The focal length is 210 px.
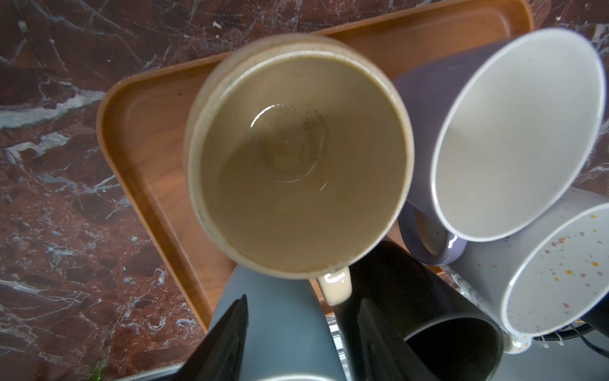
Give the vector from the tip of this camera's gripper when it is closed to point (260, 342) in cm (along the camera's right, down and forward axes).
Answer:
(-2.0, 1.7, 0.7)

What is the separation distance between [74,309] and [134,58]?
0.637 feet

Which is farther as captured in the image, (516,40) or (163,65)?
(163,65)

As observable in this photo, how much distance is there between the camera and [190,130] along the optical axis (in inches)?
2.63

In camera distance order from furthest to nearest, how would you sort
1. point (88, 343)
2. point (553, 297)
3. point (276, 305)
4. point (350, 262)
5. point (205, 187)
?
1. point (88, 343)
2. point (553, 297)
3. point (276, 305)
4. point (350, 262)
5. point (205, 187)

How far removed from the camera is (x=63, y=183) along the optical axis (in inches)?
5.72

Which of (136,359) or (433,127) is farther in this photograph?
(136,359)

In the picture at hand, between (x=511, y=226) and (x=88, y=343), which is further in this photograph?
(x=88, y=343)

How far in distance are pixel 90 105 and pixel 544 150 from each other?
0.872 ft

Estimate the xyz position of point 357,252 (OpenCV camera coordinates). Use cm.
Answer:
(2.4, 2.6, 9.5)

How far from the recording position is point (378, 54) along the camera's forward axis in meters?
0.153

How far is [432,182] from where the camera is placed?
0.306ft

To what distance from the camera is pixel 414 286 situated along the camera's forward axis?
0.123 m

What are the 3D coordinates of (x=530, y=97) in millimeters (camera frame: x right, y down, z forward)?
(119, -45, 112)

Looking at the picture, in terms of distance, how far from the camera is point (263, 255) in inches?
3.60

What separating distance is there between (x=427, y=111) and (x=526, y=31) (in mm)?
150

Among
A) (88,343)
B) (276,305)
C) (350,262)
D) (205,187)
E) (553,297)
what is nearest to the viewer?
(205,187)

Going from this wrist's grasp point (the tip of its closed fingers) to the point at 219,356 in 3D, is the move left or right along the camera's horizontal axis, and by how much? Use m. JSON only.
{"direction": "left", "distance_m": 0.025}

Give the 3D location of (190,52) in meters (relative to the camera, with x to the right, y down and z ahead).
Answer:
(-0.072, -0.081, 0.135)

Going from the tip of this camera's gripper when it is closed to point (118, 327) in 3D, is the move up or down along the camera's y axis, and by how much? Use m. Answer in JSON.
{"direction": "down", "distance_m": 0.064}

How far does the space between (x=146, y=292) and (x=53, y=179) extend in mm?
103

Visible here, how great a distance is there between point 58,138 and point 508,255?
0.914 ft

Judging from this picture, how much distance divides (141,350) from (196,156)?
23.7 cm

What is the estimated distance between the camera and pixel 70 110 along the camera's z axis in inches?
5.24

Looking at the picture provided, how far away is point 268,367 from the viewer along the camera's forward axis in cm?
9.1

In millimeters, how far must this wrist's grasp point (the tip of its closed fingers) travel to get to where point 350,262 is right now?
30

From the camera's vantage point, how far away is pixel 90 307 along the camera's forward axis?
0.179 m
